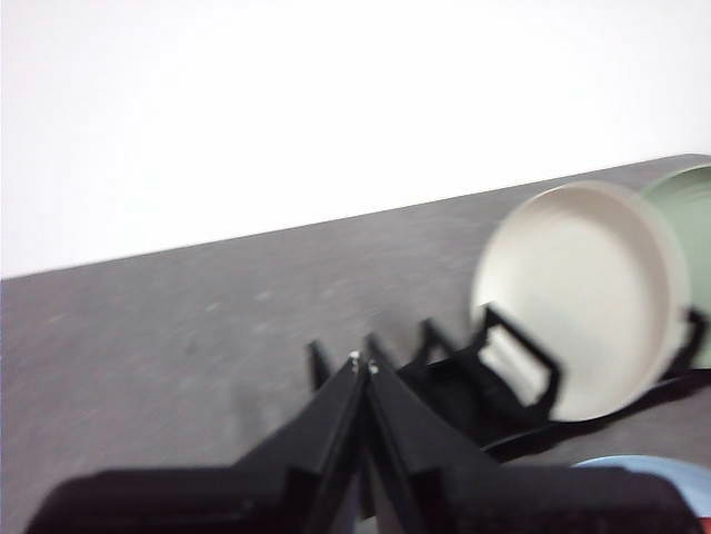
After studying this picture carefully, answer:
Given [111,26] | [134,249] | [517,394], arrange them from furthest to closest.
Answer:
[134,249]
[111,26]
[517,394]

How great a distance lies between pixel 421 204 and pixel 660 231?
1.764ft

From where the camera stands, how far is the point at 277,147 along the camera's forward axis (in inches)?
30.38

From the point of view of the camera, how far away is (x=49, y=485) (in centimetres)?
40.6

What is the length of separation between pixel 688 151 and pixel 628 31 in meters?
0.331

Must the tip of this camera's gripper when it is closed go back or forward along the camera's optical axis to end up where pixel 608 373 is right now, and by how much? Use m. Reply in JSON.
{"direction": "forward", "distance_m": 0.266}

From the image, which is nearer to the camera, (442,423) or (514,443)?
(442,423)

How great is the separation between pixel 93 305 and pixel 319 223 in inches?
13.89

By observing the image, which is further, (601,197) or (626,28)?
(626,28)

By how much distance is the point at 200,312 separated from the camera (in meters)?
0.620

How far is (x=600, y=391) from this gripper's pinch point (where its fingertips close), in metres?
0.331

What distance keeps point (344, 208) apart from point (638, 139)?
23.88 inches

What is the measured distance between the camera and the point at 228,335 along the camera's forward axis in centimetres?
57.6

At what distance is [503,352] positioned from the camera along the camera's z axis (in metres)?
0.483

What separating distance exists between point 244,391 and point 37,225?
0.442m

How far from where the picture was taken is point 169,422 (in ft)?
1.519

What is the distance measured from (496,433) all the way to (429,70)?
583mm

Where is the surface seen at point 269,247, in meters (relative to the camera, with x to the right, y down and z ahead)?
(-0.143, -0.031, 0.765)

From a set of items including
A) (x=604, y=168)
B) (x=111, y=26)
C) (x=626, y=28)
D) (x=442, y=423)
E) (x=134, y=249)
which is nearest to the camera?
(x=442, y=423)

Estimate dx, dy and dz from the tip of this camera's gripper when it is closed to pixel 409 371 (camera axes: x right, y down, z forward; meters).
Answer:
(0.042, 0.069, 0.336)

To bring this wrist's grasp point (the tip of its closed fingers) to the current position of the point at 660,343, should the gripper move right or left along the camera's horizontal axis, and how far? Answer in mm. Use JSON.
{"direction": "right", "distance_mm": 210}

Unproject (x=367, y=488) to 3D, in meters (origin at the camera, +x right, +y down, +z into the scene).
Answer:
(0.002, 0.158, 0.362)

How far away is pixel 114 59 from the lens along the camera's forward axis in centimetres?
64.7

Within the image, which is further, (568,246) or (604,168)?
(604,168)

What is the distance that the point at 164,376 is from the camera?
51.9 cm

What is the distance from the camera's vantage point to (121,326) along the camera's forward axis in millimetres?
601

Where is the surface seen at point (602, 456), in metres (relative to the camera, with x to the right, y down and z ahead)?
(0.191, 0.151, 0.406)
